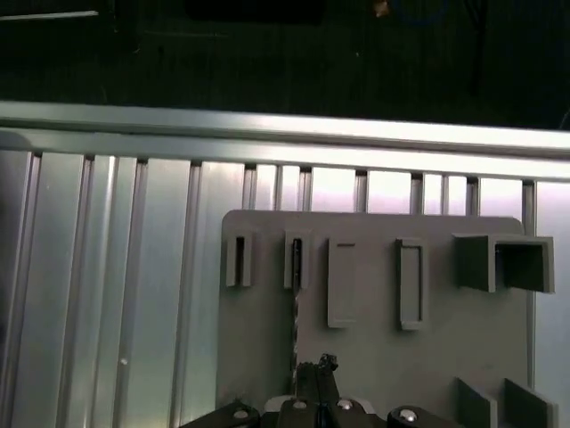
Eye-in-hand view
**How far would I have to move to get from pixel x=248, y=183 to pixel x=197, y=26 in a straight line, in centimeters?**
102.4

**How far would I have to move to get from pixel x=303, y=343 to pixel x=132, y=42 in a straight line, in centimeters?**
114.2

**How far would I have to move to get from pixel x=160, y=191 to pixel x=531, y=60 in a straight line, in centimeters?**
127.7

**What's the distance to pixel x=160, y=191 from the camera position, in centimeters?**
25.0

**What's the depth to pixel x=197, y=26, in centimeters?**
107.3

**Can you tell me whether pixel x=531, y=60 or pixel x=248, y=183 is closer to the camera?**
pixel x=248, y=183

**Check: pixel x=303, y=343 nearer than 44 cm to camera? (yes/no)**
Yes

